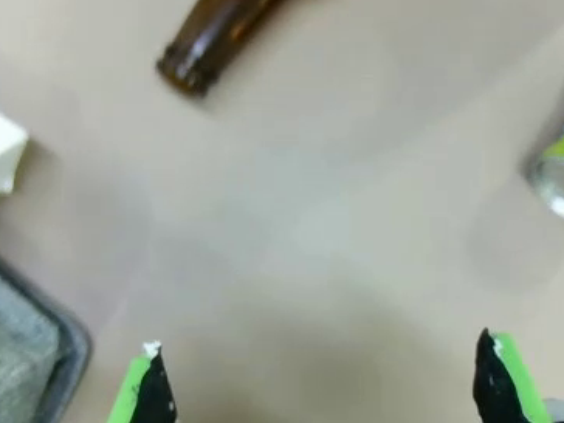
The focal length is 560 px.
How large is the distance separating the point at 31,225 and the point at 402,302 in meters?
0.129

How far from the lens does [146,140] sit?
0.186m

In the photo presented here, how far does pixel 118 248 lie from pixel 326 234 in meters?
0.068

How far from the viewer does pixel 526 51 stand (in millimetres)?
185

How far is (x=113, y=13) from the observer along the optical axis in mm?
193

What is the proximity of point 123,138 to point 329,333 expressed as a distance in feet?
0.310

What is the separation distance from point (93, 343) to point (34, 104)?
8.9cm

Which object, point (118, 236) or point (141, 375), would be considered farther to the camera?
point (118, 236)

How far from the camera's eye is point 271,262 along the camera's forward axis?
0.179 m

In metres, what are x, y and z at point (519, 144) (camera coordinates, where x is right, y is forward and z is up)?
(0.081, 0.182, 0.023)

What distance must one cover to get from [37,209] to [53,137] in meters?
0.026

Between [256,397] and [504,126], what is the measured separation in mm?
123

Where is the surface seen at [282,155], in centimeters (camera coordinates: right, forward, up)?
(0.0, 18.3, 1.8)

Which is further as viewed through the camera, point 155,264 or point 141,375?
point 155,264

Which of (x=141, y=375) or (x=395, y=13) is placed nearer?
(x=141, y=375)

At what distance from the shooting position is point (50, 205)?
0.185 metres

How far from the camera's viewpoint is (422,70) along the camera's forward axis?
0.185 m

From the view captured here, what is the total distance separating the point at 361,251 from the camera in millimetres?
177

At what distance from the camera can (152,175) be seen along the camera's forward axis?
184 millimetres

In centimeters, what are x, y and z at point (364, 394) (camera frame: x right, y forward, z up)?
(2.6, 17.3, -5.8)

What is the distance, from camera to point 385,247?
177 mm
